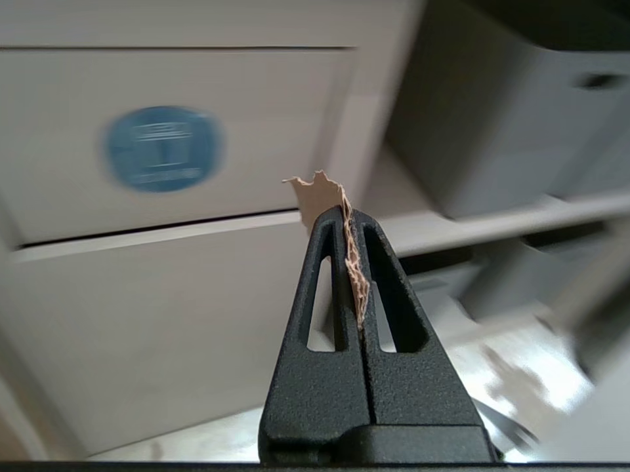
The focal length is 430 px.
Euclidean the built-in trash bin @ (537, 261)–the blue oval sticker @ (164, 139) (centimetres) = 81
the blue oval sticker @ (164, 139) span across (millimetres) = 96
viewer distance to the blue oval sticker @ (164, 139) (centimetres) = 37
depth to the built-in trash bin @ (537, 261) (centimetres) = 89
